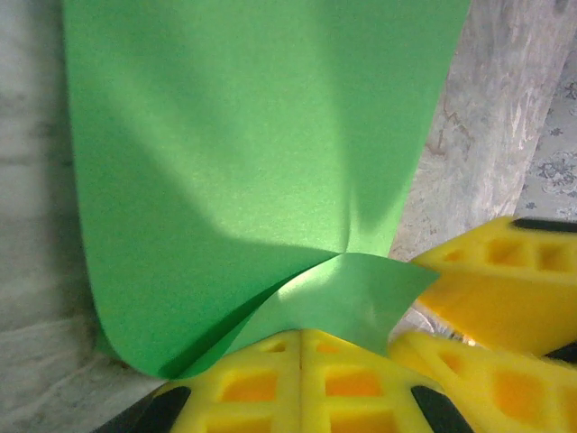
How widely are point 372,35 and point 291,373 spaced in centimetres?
7.7

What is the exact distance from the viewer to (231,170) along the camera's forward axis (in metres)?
0.063

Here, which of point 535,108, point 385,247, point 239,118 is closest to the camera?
point 239,118

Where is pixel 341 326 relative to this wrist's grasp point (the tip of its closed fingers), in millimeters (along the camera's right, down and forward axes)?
(14, 0, 20)

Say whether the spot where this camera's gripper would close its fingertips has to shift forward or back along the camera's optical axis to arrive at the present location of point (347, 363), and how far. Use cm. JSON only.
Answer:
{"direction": "back", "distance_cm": 2.2}

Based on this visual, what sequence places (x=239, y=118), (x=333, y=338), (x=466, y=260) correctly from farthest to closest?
(x=466, y=260) > (x=333, y=338) > (x=239, y=118)

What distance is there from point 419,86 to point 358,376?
87 mm

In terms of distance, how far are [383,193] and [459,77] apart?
6.7 cm

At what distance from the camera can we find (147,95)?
0.153 ft

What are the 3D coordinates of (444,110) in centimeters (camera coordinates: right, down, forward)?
(5.9, -4.2, 13.8)

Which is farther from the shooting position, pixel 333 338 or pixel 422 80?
pixel 422 80

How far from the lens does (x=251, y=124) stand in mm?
63

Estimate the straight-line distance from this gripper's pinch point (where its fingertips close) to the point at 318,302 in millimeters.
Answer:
14

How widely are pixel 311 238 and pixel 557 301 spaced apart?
72 mm

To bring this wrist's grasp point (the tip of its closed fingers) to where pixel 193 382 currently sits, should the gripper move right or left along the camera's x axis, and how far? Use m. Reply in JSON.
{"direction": "left", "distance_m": 0.020}

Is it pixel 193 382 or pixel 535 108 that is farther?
pixel 535 108

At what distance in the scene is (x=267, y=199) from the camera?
0.072 m

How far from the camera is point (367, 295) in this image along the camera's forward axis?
0.397ft

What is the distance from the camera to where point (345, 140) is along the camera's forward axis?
88 millimetres

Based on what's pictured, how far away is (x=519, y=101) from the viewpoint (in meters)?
0.264

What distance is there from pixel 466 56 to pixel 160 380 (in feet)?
0.501

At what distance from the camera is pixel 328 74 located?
75 millimetres

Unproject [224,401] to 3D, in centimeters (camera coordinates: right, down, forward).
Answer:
(-1.2, 3.2, 6.2)

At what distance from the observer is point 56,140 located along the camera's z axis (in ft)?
0.130

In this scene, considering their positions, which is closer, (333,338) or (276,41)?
(276,41)

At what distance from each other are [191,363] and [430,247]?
0.150m

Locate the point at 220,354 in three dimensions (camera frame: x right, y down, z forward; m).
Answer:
(-0.014, 0.027, 0.069)
